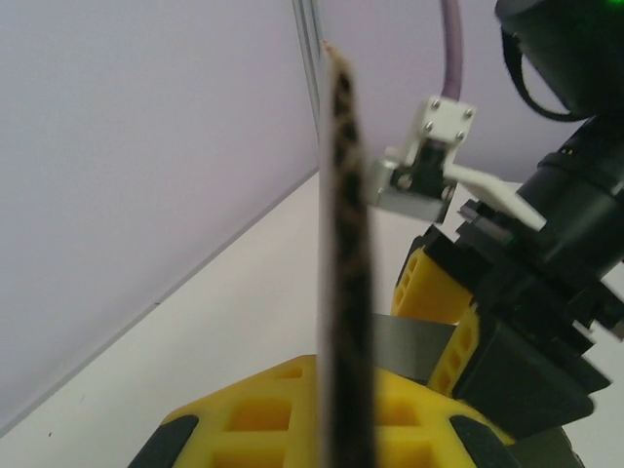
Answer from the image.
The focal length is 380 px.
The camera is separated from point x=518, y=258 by 16.4 centimeters.
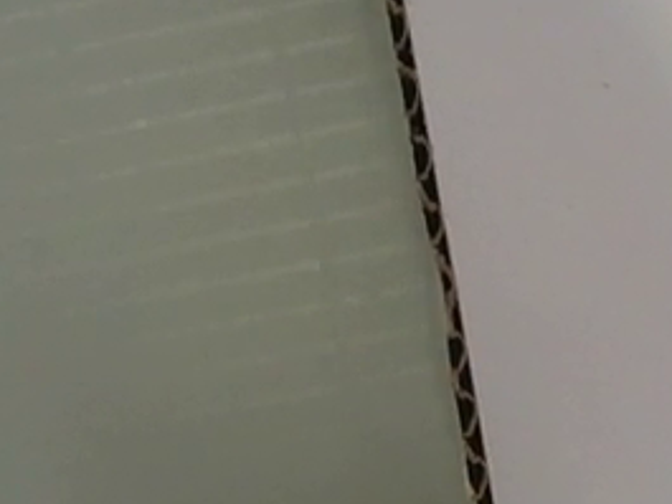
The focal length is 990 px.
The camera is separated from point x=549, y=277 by 26.3 centimeters.
